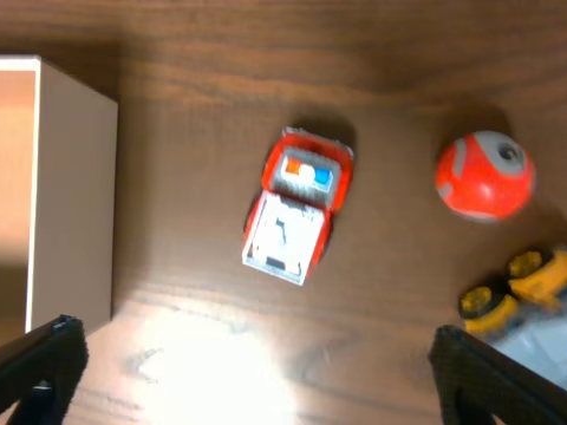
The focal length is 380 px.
**After going 21 cm forward, am I still short of the toy vehicle at (297, 206)? (Y/N)**
N.

**Should the hand be moved left or right to match up with the toy vehicle at (297, 206)?**
Right.

